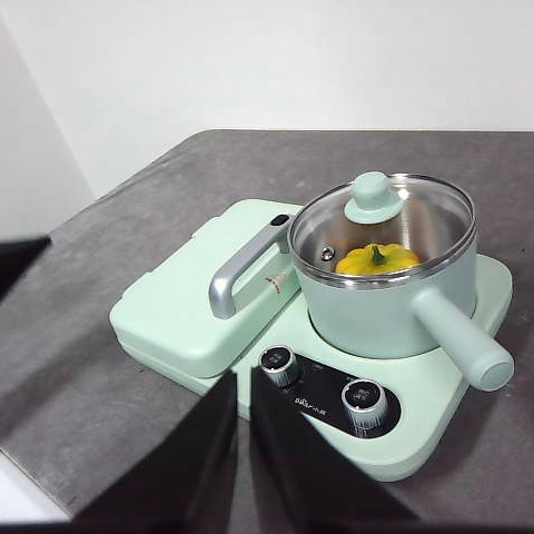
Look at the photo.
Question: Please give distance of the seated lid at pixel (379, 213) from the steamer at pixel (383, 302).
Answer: I get 7.3cm.

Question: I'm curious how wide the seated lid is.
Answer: Maybe 9.3cm.

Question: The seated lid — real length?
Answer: 15.1cm end to end.

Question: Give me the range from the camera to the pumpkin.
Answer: It's 44.1cm away.

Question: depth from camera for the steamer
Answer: Close to 38.9cm.

